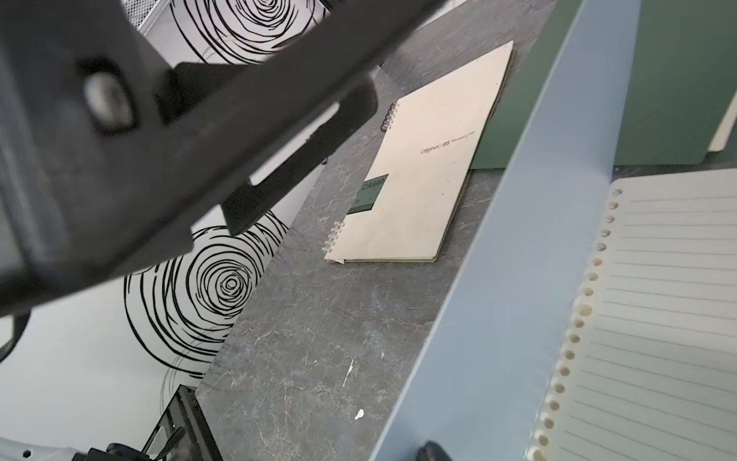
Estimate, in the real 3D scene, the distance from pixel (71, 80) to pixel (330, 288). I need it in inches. Going straight from pixel (71, 80) to pixel (330, 288) covers 17.3 in.
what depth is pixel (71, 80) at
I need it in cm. The distance between the lens and pixel (71, 80) is 4.7 cm.
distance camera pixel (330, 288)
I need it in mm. The distance between the lens and pixel (330, 288) is 479 mm.
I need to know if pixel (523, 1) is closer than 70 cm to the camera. Yep
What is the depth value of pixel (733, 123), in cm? Seen from the camera, pixel (733, 123) lies at a depth of 26.5 cm.
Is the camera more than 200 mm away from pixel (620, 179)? Yep
